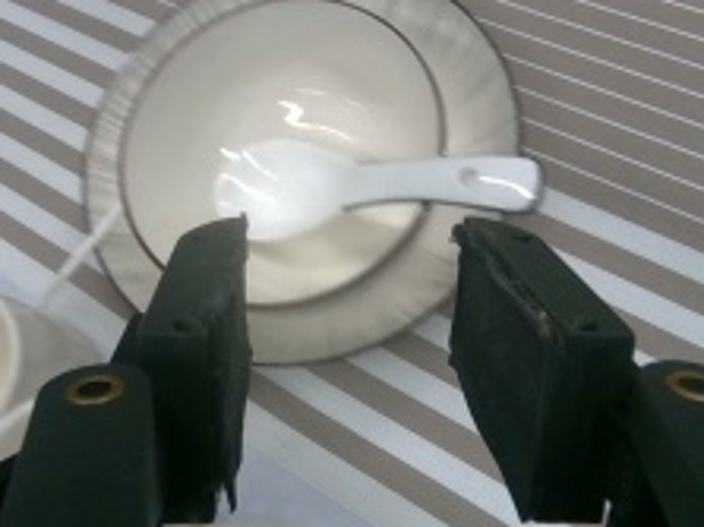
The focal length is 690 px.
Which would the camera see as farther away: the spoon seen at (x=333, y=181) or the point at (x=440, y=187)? the spoon seen at (x=333, y=181)
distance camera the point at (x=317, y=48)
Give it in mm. 261 mm
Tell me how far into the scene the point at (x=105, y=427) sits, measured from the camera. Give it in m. 0.064 m
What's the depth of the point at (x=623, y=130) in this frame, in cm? 29.2 cm
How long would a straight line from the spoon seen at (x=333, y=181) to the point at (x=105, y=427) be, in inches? 7.5 in
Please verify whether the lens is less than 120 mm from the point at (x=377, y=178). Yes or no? no
